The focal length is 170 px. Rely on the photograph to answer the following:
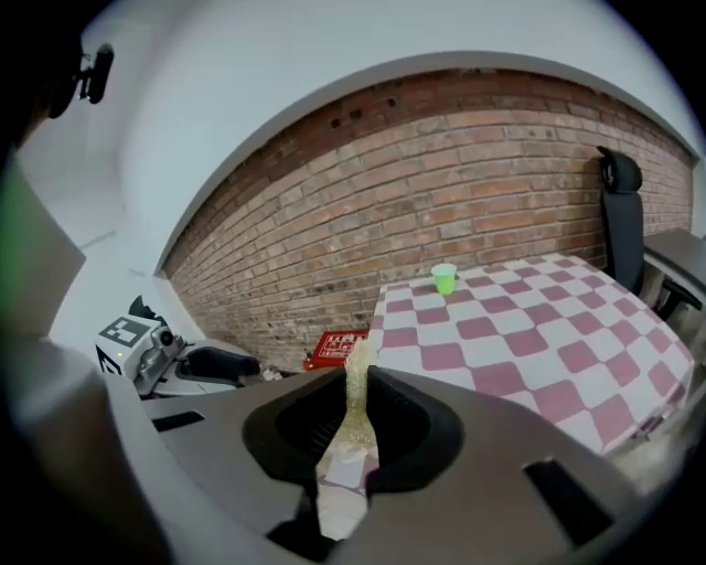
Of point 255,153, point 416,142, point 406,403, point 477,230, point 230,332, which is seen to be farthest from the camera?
point 230,332

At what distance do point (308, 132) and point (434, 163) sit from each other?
45.7 centimetres

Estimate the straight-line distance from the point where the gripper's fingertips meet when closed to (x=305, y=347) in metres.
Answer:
1.080

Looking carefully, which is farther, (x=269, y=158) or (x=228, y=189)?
(x=228, y=189)

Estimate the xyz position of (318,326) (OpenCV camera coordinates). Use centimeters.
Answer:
(-21.0, 22.8, 92.0)

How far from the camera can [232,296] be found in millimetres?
1048

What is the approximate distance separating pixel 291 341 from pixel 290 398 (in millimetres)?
1146

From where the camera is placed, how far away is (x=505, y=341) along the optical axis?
0.889 feet

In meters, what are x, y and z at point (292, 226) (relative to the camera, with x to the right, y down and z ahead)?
(-0.267, -0.253, 0.669)

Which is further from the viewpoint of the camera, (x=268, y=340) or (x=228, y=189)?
(x=268, y=340)

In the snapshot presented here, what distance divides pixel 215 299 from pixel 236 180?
1.013 meters

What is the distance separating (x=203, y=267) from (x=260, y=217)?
808mm

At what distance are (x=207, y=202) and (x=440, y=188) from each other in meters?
1.177

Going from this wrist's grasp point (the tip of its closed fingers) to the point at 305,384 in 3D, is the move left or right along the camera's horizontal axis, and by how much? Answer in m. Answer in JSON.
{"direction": "left", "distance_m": 0.020}

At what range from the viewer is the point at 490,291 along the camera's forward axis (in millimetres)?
418

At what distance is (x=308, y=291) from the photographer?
2.676 feet

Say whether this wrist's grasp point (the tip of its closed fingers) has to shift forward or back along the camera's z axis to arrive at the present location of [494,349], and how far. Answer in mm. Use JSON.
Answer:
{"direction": "forward", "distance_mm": 164}

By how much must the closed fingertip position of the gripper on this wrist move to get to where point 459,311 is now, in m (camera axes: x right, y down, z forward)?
(0.285, 0.016, 0.296)

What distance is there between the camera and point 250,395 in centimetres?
5.8

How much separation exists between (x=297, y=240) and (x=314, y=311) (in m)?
0.383

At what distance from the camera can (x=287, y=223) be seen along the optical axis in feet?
2.197

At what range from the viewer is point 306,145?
1.627 feet

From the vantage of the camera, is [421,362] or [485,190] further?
[485,190]

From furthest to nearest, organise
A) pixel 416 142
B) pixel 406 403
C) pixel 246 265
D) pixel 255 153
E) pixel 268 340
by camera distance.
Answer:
pixel 268 340, pixel 246 265, pixel 255 153, pixel 416 142, pixel 406 403

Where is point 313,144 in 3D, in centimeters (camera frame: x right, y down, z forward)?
(-15.0, -51.5, 49.0)

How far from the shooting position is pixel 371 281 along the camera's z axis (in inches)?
27.34

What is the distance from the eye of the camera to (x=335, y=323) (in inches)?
34.23
